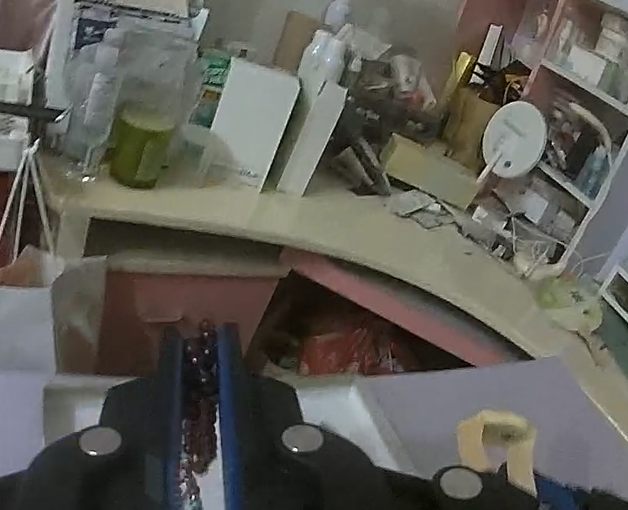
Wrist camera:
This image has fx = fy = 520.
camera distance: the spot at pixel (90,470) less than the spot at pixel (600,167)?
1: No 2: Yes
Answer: 2
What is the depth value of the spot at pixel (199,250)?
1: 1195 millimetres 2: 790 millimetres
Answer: 2
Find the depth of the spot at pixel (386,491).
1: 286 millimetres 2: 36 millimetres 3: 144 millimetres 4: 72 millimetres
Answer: 4
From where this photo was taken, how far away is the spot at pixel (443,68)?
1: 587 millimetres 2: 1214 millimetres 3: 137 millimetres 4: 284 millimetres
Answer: 2
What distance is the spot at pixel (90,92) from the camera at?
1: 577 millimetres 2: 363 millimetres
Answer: 1
